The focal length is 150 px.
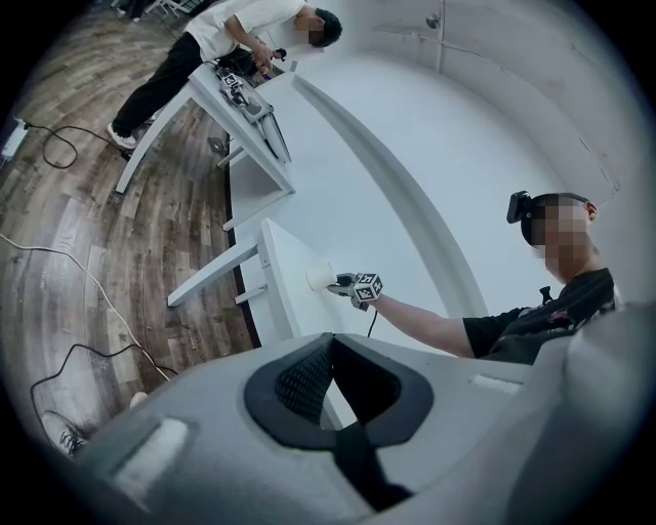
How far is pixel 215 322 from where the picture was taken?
0.80 meters

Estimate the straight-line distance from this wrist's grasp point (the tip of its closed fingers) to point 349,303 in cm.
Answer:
81.2

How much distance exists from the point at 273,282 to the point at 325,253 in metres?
0.60

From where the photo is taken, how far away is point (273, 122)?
2.489 ft

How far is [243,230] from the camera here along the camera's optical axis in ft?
3.98

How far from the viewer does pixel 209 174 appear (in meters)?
1.22

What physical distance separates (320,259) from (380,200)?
0.57 metres

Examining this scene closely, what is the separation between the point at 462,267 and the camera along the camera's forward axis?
688mm

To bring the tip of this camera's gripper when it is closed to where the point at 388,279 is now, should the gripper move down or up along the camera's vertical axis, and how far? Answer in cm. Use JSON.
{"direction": "down", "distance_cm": 7.2}

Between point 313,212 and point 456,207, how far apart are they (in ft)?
2.99

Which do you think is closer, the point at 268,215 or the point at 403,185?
the point at 403,185

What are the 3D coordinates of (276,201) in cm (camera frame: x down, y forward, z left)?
(-45.7, 117.5, 42.8)

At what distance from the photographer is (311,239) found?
103.7 centimetres

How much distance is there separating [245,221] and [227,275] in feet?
1.56

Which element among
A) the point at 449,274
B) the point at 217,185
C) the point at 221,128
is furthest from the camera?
the point at 221,128

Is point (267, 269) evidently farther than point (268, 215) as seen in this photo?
No

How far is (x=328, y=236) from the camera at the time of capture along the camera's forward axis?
1.01 metres

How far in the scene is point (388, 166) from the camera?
98.7 centimetres

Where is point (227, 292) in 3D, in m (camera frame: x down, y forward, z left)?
(0.251, 0.991, 0.739)

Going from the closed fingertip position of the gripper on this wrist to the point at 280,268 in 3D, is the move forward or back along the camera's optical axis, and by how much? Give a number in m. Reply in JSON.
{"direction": "forward", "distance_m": 0.291}

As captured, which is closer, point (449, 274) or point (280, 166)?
point (449, 274)

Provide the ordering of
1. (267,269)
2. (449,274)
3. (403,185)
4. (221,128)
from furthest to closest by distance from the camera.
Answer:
(221,128)
(403,185)
(449,274)
(267,269)

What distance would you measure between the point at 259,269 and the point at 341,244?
0.63 metres

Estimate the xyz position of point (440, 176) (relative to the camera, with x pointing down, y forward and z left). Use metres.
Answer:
(-0.497, 0.766, -0.676)

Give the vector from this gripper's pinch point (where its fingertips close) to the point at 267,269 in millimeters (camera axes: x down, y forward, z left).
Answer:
(-21, 322, 189)

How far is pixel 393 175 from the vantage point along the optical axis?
994 millimetres

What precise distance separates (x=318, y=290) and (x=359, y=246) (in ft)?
1.57
